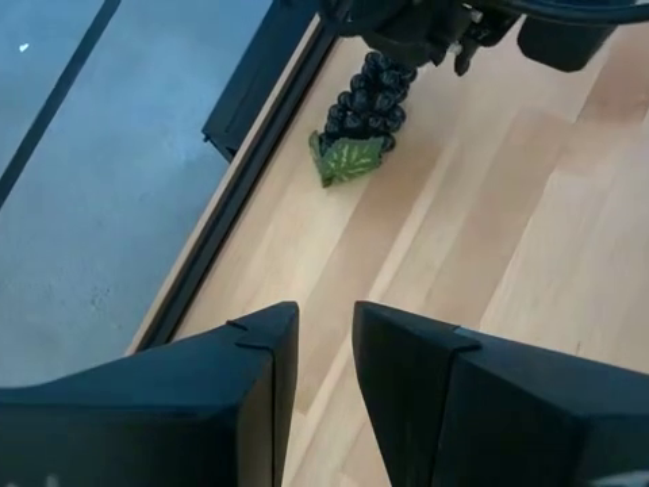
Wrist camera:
Taking the green leaf near (345,161) as the reference, how far behind it is pixel (10,121) in depth in inches?
=> 43.0 inches
Any idea how far the green leaf near (345,161) is from pixel (146,253) in inches?
=> 41.3 inches
Taking pixel (166,307) as the closer one, how much farther is pixel (138,199) in inches?
=> 36.3 inches
How far is pixel (6,184) from me, looking through this camera in inches?
=> 55.7 inches
Give the depth of pixel (410,35) relative to the camera. Give it in inches.
=> 10.1 inches
What depth would a depth sensor at the camera report for pixel (146,253) in inches?
=> 50.2 inches
